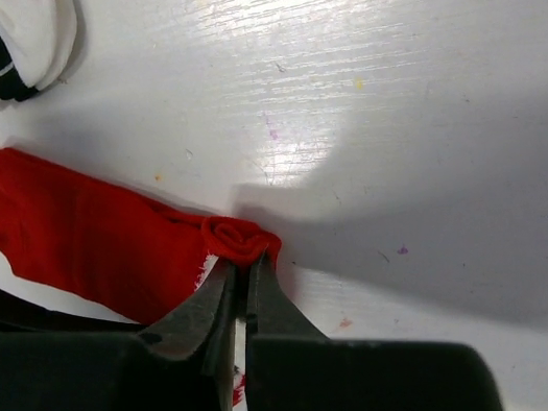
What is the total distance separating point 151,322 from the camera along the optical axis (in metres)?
0.196

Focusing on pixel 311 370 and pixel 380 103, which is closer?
pixel 311 370

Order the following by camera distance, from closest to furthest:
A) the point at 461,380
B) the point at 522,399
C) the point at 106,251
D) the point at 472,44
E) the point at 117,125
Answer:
1. the point at 461,380
2. the point at 472,44
3. the point at 522,399
4. the point at 117,125
5. the point at 106,251

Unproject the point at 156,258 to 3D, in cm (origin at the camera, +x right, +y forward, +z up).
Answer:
(-5.0, 17.3, -2.2)

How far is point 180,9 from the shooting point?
0.417 ft

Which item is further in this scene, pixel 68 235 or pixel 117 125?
pixel 68 235

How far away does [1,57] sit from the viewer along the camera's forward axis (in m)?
0.160

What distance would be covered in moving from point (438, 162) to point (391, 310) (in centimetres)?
5.7

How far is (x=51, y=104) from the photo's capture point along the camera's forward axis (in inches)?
6.86

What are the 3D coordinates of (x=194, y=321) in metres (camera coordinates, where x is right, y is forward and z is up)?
(-0.016, 0.084, -0.024)

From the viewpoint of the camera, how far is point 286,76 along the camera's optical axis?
0.399 ft

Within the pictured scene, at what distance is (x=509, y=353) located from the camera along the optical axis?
0.130m

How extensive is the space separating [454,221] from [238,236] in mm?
70

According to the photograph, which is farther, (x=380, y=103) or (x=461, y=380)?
(x=380, y=103)

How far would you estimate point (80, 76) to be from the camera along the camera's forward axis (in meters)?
0.159

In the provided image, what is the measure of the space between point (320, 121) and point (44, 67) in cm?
10.6

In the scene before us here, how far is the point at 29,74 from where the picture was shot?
0.155 metres

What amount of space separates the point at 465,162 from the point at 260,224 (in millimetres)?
72

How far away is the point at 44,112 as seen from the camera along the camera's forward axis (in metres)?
0.178

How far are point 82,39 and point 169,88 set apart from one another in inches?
1.61

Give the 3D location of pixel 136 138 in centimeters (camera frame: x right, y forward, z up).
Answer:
(-5.4, 16.1, 2.7)

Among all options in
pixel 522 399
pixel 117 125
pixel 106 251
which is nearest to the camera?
pixel 522 399

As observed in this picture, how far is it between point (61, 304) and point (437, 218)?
23.7 centimetres
